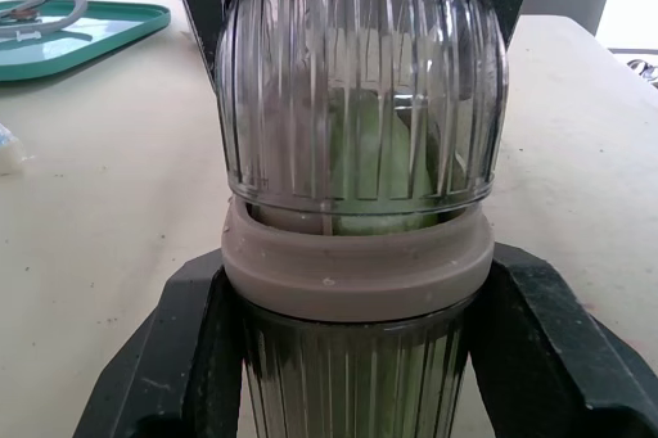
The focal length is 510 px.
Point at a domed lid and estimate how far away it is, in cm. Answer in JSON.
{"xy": [364, 73], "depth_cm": 6.2}
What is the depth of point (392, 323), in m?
0.067
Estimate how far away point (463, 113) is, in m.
0.064
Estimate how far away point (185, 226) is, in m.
0.218
